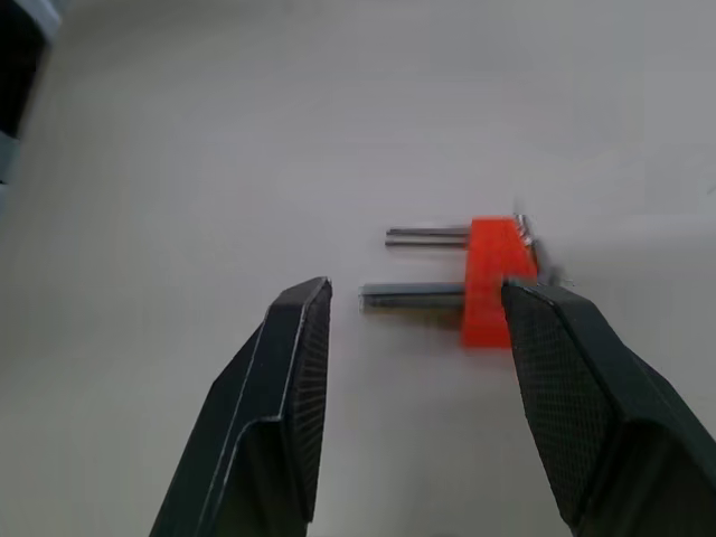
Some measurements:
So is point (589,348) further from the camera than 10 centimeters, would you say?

no

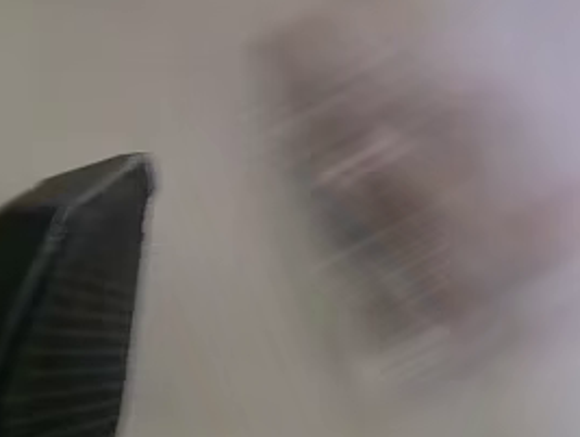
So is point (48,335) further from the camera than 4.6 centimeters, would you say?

yes

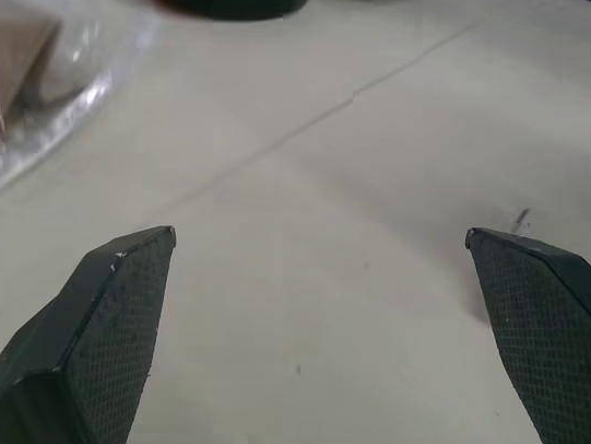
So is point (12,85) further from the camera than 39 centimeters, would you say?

no

